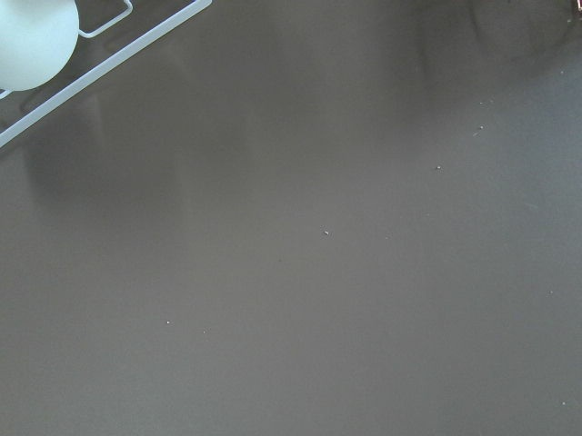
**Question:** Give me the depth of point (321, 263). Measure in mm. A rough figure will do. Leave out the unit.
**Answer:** 340

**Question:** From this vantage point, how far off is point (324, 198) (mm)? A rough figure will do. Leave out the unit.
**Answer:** 337

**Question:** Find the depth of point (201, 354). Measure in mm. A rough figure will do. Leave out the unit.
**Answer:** 344

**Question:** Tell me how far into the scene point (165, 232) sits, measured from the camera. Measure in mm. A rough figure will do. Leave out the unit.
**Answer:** 340

